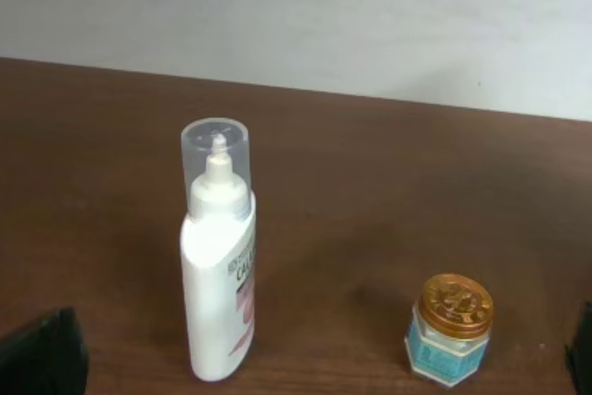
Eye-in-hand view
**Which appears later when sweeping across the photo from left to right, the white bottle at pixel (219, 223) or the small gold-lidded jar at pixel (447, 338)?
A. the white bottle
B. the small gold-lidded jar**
B.

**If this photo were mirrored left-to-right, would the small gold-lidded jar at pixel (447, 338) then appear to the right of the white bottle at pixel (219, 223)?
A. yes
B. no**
B.

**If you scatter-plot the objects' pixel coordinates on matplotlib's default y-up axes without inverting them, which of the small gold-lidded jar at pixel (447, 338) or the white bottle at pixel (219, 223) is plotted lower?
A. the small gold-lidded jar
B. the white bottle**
B.

